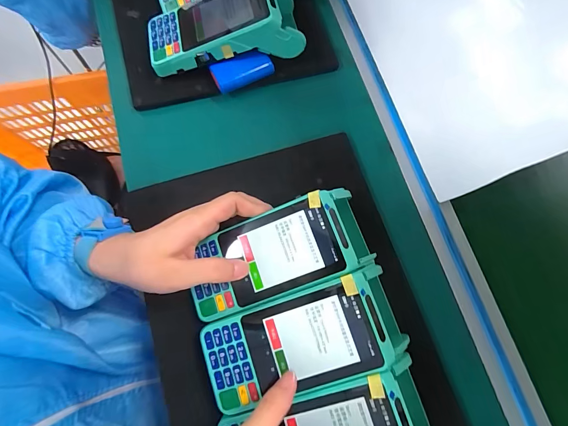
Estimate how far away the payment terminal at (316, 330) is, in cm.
27.7
